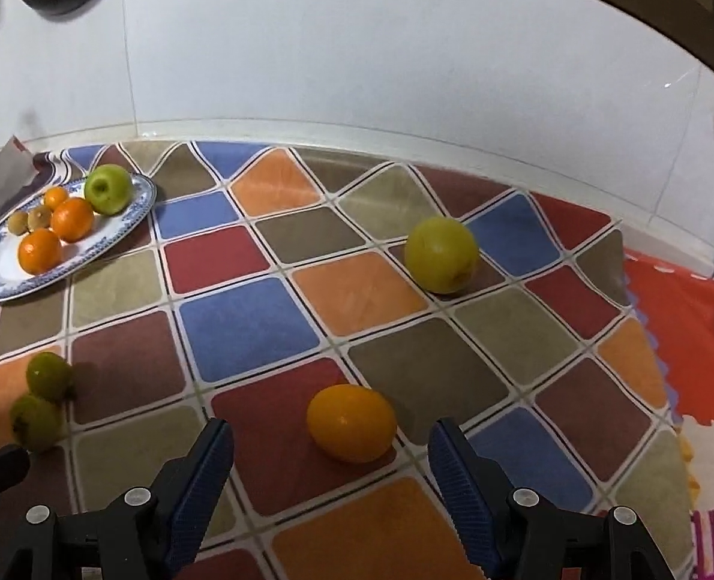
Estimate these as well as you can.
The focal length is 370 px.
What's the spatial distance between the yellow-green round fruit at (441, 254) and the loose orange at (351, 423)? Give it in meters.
0.122

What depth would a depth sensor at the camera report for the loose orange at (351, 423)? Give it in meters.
0.139

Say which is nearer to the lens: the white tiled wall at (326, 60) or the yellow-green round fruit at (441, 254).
yellow-green round fruit

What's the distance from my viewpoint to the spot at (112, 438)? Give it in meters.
0.140

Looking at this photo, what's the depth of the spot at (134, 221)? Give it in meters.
0.263

